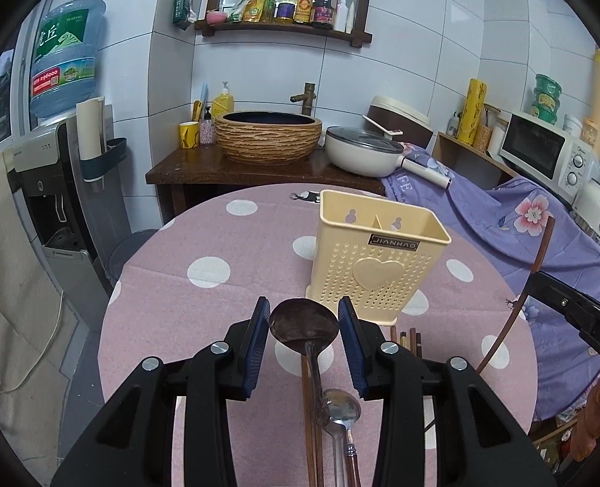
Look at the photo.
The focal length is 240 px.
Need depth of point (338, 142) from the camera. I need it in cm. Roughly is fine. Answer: 70 centimetres
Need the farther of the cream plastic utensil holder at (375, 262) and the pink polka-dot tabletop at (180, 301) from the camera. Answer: the pink polka-dot tabletop
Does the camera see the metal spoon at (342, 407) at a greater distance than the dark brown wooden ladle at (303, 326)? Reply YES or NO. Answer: YES
